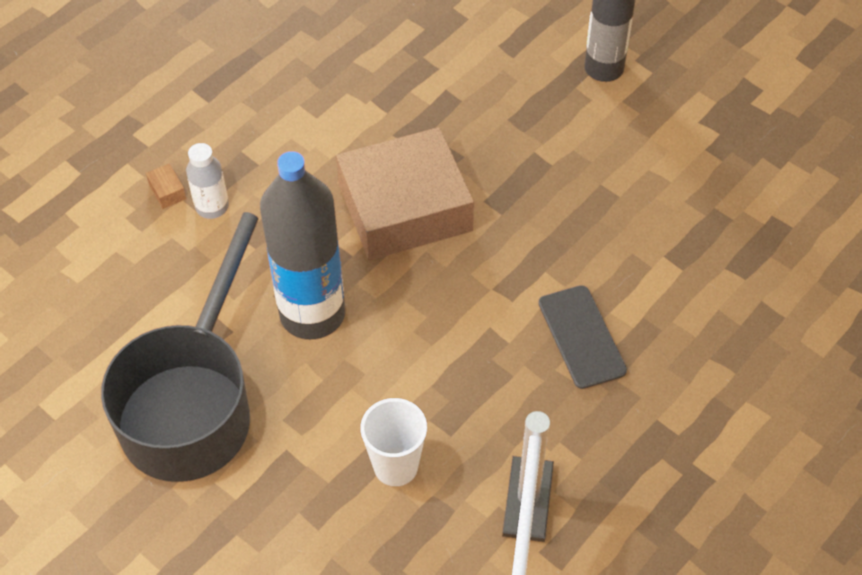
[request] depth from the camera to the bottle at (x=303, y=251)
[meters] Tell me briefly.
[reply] I'd estimate 1.62 metres.
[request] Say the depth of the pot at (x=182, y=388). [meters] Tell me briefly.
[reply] It's about 1.74 metres away.
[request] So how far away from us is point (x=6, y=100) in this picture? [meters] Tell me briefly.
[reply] Estimated at 2.02 metres.
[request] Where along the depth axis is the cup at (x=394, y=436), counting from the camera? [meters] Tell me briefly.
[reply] Roughly 1.67 metres from the viewpoint.
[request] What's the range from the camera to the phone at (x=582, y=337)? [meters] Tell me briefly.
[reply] The depth is 1.77 metres.
